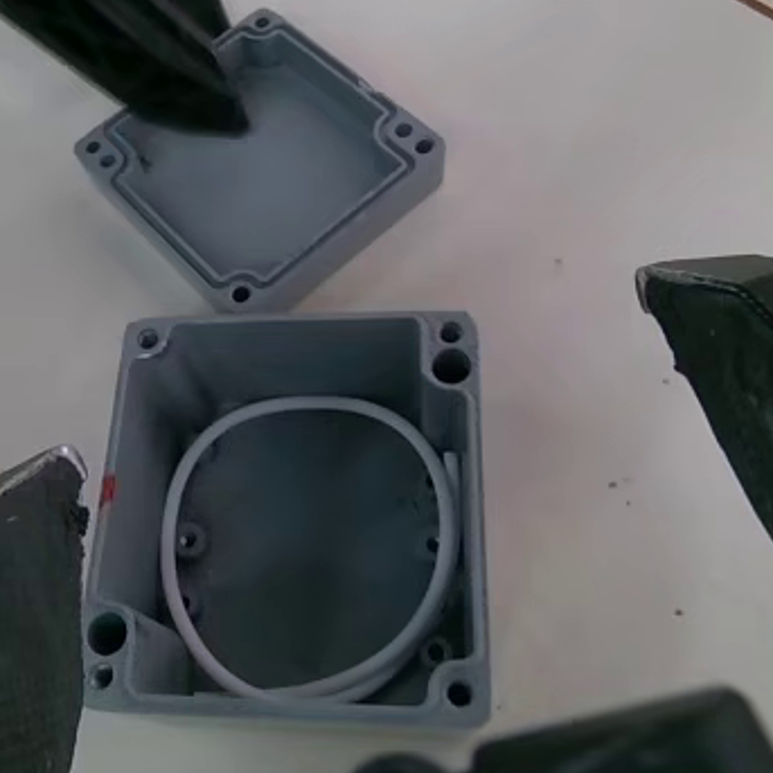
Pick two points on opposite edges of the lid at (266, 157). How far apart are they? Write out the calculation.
True span ~ 6.9 cm
Endpoints: (158, 246), (362, 79)
Span in the image = sqrt((362 - 158)**2 + (246 - 79)**2) = 264 px
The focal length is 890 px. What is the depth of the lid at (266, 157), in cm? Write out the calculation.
Distance from the camera = focal length * true span / span in the image = 890 * 6.9 / 264 = 23.3 cm
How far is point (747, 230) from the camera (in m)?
0.224
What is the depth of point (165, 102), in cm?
22.6
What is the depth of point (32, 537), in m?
0.091
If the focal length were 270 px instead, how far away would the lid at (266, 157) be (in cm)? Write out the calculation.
Distance from the camera = focal length * true span / span in the image = 270 * 6.9 / 264 = 7.1 cm
